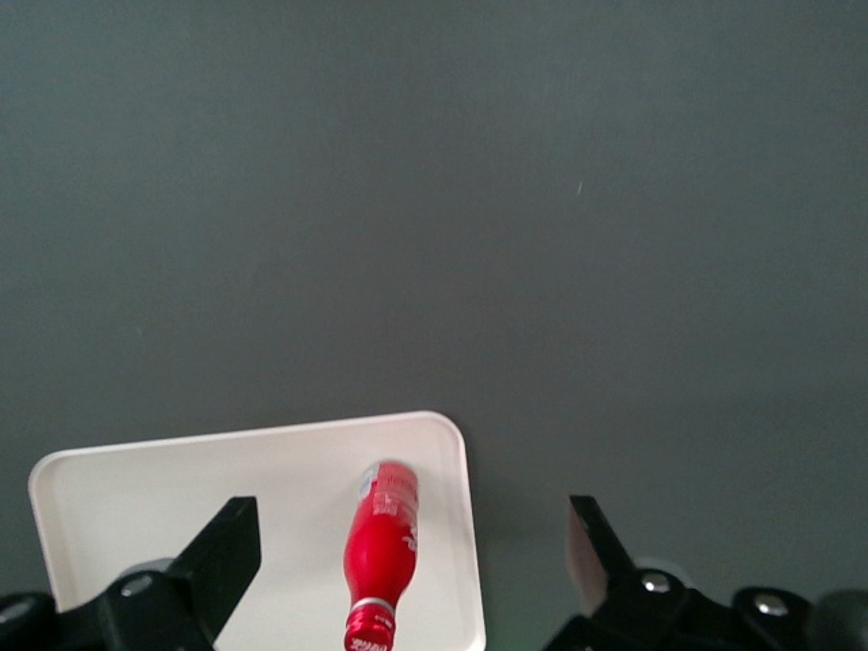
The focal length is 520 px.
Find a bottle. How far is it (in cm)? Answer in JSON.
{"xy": [381, 541], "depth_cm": 34.9}
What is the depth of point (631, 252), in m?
0.441
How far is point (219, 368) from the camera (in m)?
0.437
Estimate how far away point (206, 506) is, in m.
0.459
